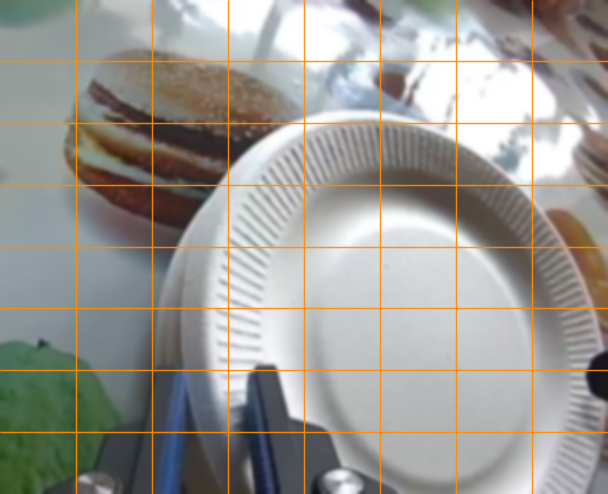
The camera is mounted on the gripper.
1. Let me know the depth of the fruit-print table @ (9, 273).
I'd say 13.6 cm.
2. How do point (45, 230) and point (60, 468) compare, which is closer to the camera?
The closer one is point (60, 468).
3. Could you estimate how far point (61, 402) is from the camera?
The depth is 12.7 cm.
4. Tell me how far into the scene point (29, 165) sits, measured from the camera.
Maybe 15.3 cm.
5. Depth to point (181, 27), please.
It's roughly 21.4 cm from the lens.
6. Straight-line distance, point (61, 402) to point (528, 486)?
About 15.6 cm, straight-line.
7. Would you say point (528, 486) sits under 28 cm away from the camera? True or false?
True
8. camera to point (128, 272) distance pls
Close to 15.4 cm.
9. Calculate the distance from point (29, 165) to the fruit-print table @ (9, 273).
Just about 3.9 cm.
